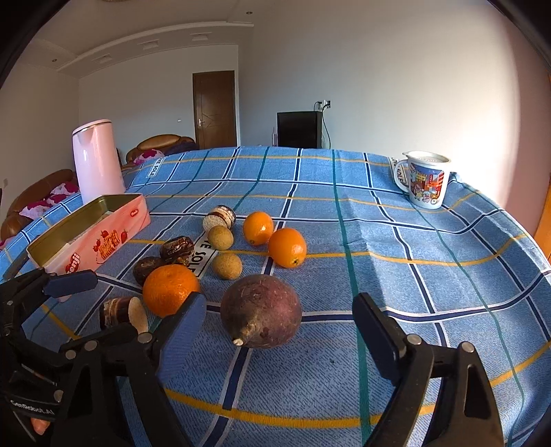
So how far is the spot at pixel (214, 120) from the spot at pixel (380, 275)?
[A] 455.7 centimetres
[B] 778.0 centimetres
A
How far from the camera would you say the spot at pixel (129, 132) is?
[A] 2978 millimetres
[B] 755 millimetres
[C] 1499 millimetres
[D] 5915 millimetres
A
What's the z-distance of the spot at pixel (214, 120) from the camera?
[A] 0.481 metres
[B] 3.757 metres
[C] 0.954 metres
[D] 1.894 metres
B
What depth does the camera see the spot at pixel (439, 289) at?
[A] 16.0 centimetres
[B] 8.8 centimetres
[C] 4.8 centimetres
A
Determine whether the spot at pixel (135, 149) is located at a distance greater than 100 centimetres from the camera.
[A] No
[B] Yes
B
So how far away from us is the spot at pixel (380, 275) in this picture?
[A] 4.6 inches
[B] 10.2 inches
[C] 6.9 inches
C
